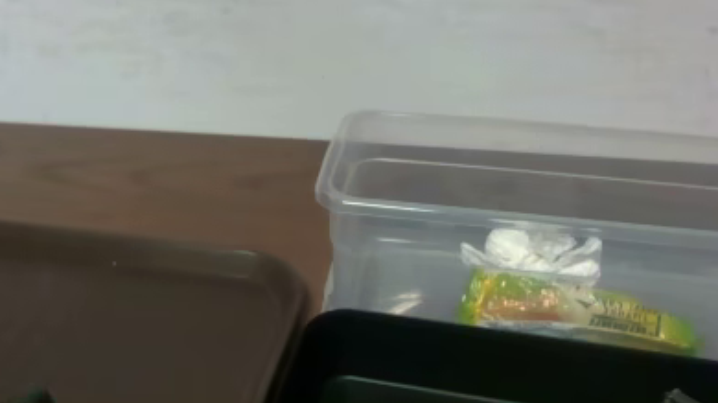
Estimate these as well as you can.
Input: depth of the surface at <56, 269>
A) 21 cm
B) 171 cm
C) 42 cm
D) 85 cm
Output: C
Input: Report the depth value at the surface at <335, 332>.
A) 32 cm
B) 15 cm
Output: A
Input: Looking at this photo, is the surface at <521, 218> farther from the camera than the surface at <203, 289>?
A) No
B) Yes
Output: A
